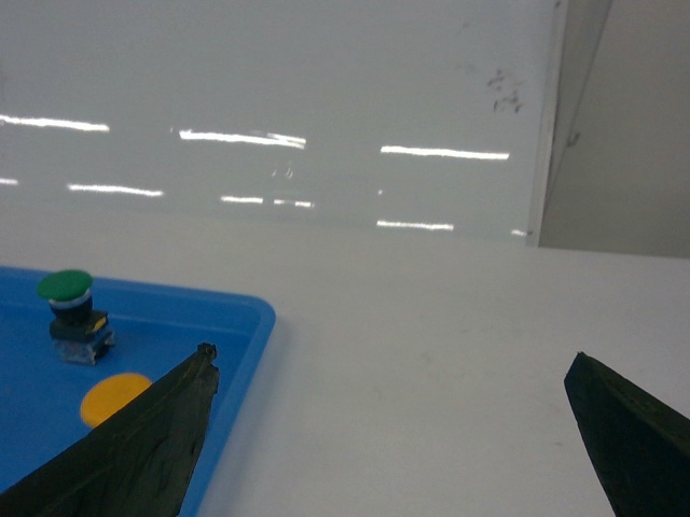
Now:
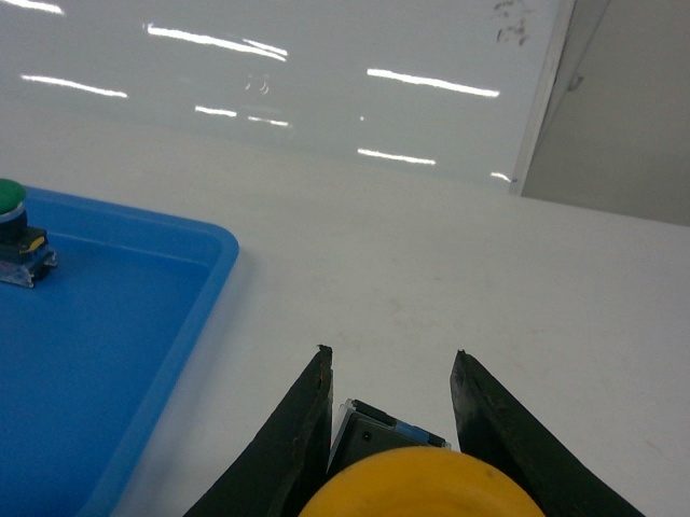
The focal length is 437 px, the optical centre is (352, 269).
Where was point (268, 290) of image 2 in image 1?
[305, 353]
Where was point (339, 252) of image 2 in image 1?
[368, 313]
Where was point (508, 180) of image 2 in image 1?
[523, 234]
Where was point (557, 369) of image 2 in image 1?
hidden
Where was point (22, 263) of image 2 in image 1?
[87, 342]
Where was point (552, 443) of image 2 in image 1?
on the gripper
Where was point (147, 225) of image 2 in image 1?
[192, 302]
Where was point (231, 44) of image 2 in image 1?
[257, 139]
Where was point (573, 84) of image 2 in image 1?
[571, 141]
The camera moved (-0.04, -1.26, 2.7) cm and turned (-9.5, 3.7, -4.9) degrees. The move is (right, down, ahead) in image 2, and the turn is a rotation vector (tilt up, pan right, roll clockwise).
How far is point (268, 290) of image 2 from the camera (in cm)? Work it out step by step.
Same point in image 1: (305, 353)
Lens distortion: small
Corrected for the turn = (305, 353) rotated by (9.5, -3.7, 4.9) degrees = (273, 275)
Shift in y = 275 - 290 = -15 px
Pixels from centre = 275 - 269 = 6 px
Depth = (focal length * move down - pixels from centre * move ahead) / shift = (437 * (-1.26) - 6 * 2.7) / (-15) = (-550.62 - 16.2) / (-15) = -566.82 / (-15) = 37.8 cm
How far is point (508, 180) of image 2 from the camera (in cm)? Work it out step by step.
Same point in image 1: (523, 234)
Lens distortion: small
Corrected for the turn = (523, 234) rotated by (9.5, -3.7, 4.9) degrees = (500, 175)
Shift in x = 500 - 508 = -8 px, too small to triangulate
Depth by eye: about 60.6 cm
